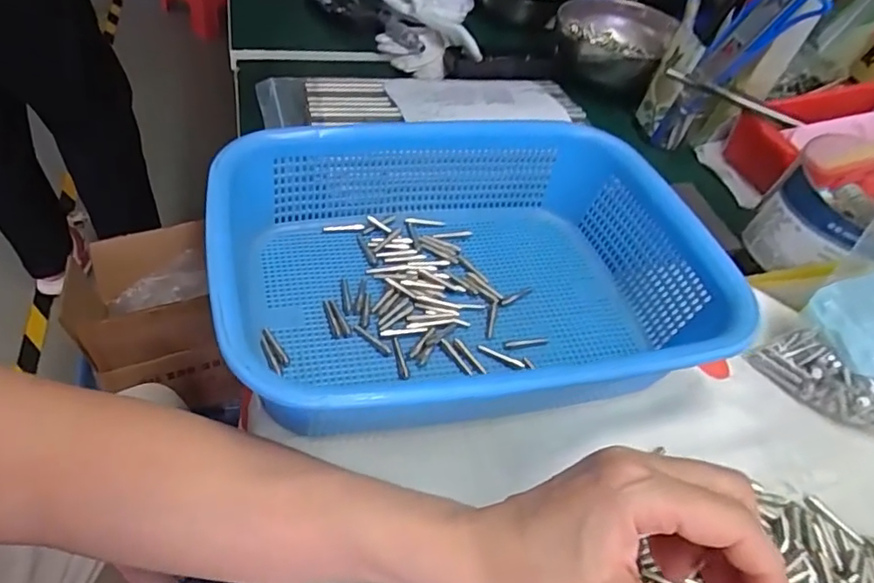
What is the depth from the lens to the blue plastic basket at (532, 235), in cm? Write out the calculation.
Opposite edges: (213, 325), (743, 277)
True span across the line of sight ~ 32.7 cm
Apparent span = sqrt((743 - 213)**2 + (325 - 277)**2) = 532 px
Focal length ~ 570 px
Distance from the camera = focal length * true span / apparent span = 570 * 32.7 / 532 = 35.0 cm
